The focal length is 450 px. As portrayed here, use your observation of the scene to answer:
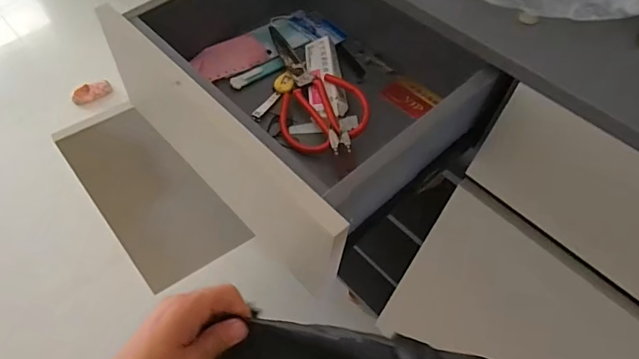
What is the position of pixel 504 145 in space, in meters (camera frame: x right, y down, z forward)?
(0.339, -0.065, 0.874)

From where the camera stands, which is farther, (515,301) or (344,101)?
(515,301)

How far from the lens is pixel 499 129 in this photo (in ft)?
2.89

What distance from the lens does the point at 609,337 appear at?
635 millimetres

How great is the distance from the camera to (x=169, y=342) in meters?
0.29

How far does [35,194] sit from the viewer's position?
1.54 meters

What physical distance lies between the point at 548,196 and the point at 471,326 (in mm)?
259

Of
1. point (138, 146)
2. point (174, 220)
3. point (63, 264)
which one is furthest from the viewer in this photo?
point (63, 264)

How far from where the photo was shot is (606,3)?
0.49 m

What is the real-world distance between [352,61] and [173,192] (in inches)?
14.99

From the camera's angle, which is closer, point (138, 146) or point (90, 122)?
point (90, 122)

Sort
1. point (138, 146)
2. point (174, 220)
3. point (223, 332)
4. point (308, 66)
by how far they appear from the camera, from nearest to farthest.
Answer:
point (223, 332)
point (308, 66)
point (138, 146)
point (174, 220)

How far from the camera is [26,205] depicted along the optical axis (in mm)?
1524

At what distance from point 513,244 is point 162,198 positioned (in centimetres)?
59.6

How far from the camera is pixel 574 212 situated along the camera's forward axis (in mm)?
780

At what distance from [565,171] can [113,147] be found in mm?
743

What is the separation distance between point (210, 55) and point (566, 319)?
0.63 metres

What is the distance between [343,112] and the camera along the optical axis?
0.58 meters

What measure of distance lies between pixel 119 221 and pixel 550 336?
2.329 feet

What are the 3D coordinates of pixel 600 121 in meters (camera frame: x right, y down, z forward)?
(0.258, -0.055, 0.446)

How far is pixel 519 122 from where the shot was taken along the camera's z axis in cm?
84.8

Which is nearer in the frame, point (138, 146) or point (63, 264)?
point (138, 146)

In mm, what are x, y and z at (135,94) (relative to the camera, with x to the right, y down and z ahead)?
(-253, -117, 588)
